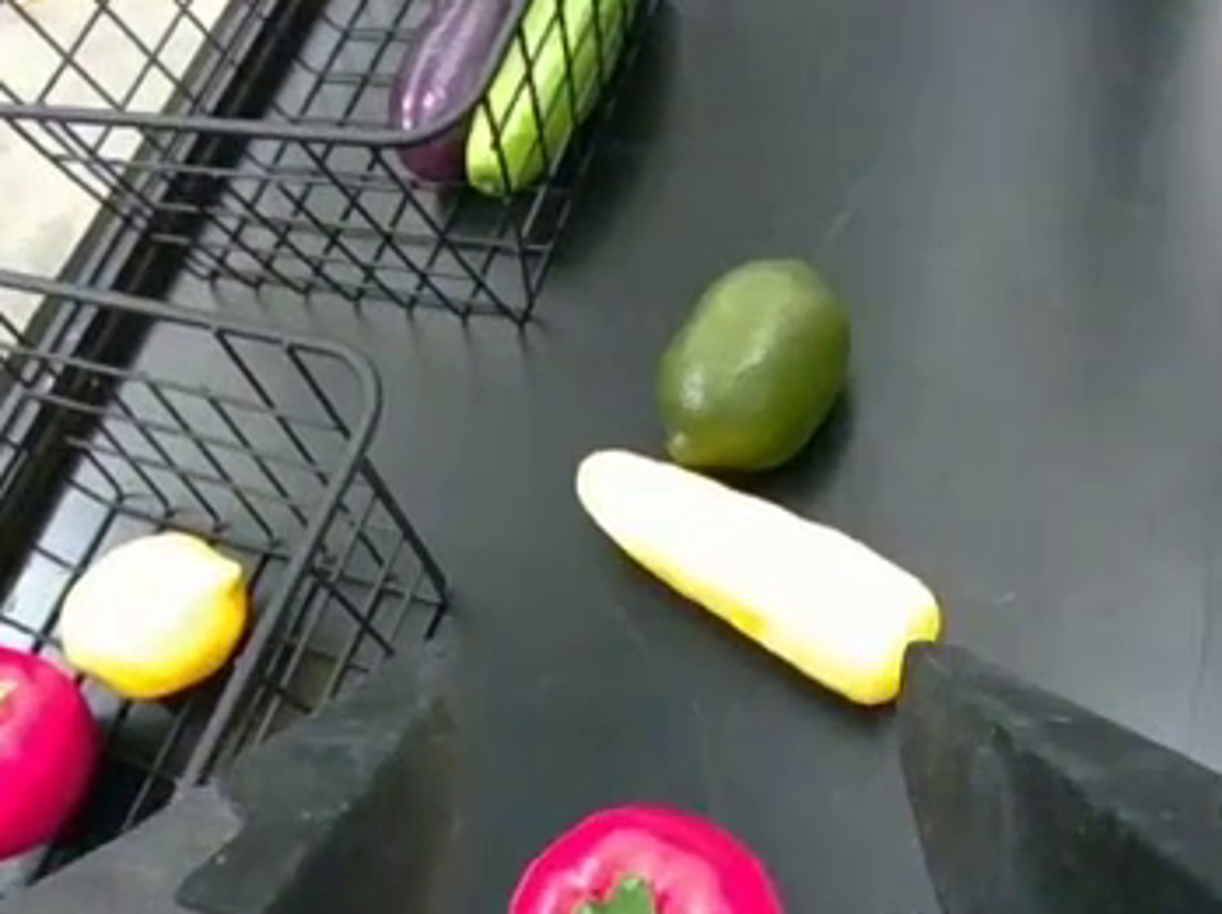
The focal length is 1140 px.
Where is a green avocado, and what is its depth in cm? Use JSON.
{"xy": [754, 369], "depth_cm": 34.2}
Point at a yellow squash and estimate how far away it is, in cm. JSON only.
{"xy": [768, 569], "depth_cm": 32.0}
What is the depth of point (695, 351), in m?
0.350
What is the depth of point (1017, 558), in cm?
33.9
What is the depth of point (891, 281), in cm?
39.6
